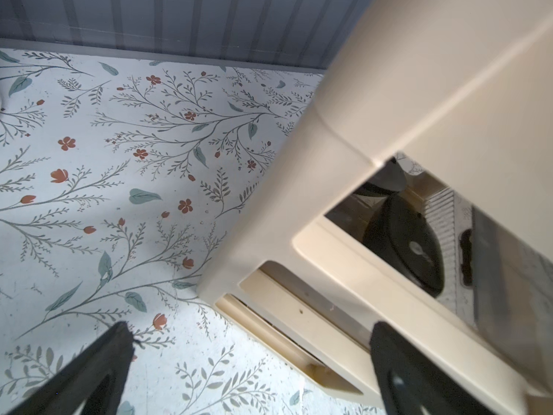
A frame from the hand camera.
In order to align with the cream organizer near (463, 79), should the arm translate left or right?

right

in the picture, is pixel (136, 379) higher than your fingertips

no

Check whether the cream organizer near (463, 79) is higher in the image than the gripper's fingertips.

yes

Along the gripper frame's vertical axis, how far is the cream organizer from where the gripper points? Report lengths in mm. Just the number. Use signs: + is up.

84

